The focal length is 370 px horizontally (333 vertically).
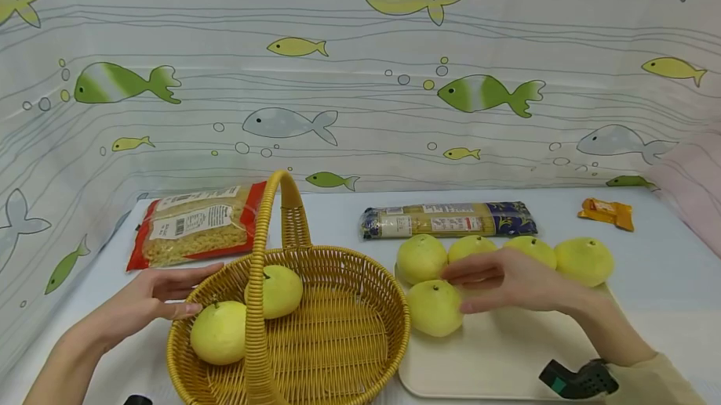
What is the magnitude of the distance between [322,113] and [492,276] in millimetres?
388

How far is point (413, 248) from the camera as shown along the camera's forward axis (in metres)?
0.514

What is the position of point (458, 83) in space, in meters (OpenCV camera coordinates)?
(0.160, -0.216, 0.587)

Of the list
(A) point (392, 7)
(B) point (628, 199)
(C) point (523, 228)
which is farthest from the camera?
(B) point (628, 199)

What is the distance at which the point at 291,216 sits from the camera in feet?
1.553

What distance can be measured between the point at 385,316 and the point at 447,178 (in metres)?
0.322

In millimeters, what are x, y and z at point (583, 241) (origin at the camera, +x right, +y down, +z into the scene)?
(304, 59, 512)

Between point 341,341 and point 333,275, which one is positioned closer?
point 341,341

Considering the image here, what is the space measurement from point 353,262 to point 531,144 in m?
0.400

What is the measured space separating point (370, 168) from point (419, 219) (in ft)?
0.481

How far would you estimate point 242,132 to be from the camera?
638mm

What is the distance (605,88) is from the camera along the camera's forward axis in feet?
1.913

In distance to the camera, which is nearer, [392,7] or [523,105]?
[392,7]

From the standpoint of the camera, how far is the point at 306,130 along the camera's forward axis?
63.9 centimetres

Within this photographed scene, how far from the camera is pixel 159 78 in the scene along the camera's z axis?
1.851ft

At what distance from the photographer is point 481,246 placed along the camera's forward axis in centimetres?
51.2

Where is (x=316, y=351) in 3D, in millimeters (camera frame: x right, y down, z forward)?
(-56, 208, 482)

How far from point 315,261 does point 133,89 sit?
16.58 inches

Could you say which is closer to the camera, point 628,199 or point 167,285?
point 167,285

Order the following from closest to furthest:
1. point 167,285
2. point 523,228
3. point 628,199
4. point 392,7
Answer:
point 167,285 < point 392,7 < point 523,228 < point 628,199

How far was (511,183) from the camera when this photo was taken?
2.368 feet

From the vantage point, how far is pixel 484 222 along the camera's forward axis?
624mm

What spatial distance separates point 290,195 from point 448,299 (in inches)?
9.11
